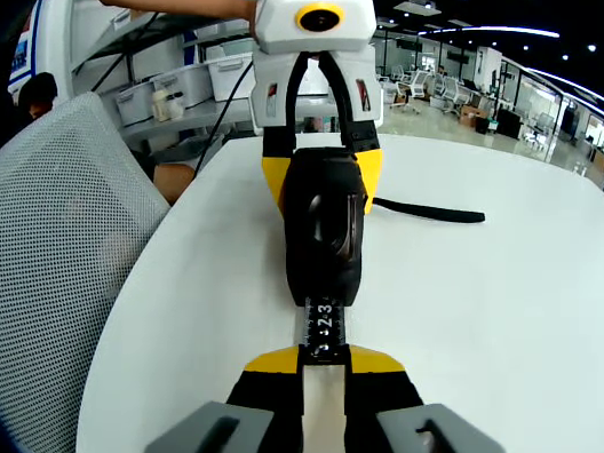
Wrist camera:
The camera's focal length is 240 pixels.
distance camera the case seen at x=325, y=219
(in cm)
12.1 cm
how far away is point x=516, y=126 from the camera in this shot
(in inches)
116.0 in
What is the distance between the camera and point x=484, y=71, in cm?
332.0 cm
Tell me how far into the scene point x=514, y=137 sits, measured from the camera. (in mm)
3107 mm
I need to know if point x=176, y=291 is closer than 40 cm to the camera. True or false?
True
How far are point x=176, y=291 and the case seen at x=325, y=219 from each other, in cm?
13.7 cm
